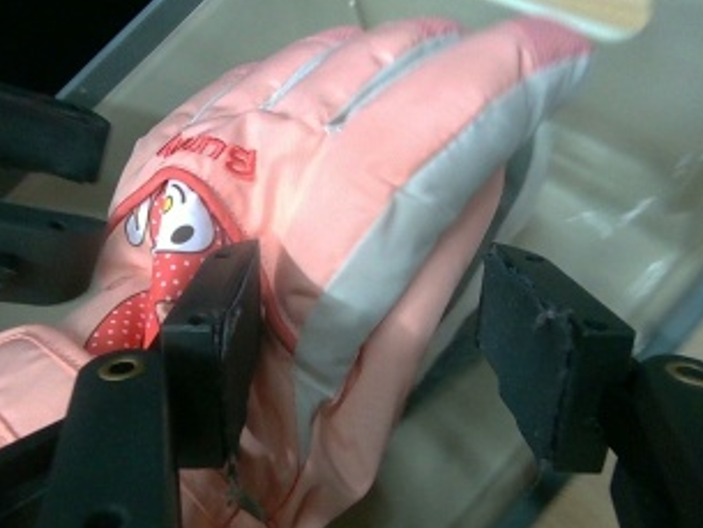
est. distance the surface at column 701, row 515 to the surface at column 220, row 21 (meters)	0.21
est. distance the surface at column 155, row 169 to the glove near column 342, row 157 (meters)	0.04
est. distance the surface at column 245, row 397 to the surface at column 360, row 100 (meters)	0.06
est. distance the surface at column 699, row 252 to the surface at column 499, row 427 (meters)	0.09
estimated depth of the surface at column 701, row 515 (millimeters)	50
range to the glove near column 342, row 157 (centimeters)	9
